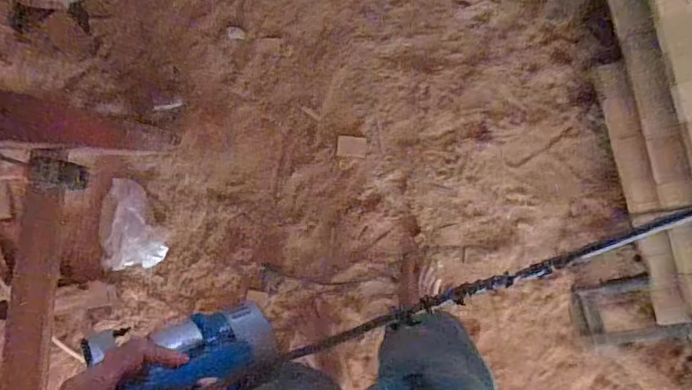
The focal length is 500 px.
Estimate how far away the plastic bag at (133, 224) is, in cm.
120.2
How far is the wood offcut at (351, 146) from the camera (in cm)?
123.4
